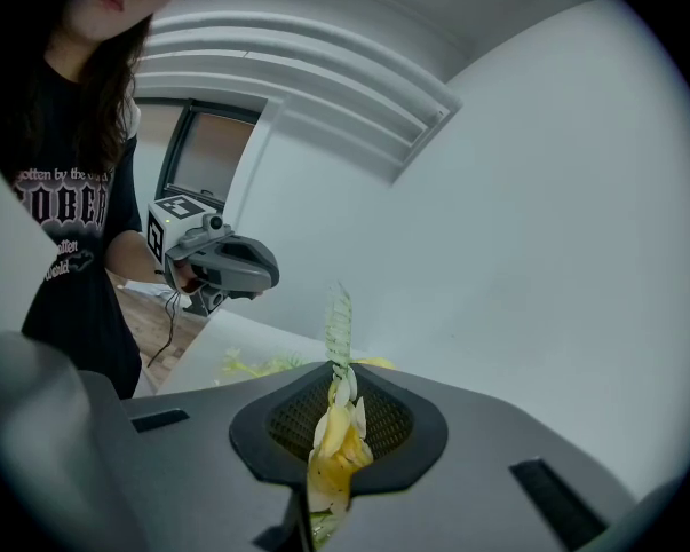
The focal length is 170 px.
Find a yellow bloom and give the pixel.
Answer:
(333,446)

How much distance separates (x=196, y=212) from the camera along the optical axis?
0.185 metres

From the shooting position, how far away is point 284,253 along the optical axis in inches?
46.38

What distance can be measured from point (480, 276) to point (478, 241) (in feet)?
0.323

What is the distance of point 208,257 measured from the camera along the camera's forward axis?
167 mm

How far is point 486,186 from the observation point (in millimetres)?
376

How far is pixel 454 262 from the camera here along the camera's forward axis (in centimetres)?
43.1

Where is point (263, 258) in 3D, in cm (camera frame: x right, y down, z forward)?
(-9.7, -2.1, 19.4)

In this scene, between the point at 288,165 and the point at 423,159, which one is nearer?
the point at 423,159

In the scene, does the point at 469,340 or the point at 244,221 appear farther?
the point at 244,221

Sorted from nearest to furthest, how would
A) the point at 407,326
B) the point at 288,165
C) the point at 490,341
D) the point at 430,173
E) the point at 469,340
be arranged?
the point at 490,341 → the point at 469,340 → the point at 407,326 → the point at 430,173 → the point at 288,165

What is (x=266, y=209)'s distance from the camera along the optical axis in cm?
105.8

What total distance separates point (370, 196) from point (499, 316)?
3.498 feet

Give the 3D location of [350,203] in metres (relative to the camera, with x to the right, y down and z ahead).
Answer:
(0.039, -0.494, 1.121)

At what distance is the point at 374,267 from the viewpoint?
3.072ft

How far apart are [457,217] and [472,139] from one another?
1.163 feet

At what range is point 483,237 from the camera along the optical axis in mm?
360

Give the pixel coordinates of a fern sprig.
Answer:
[338,320]

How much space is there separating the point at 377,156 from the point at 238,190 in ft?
3.126
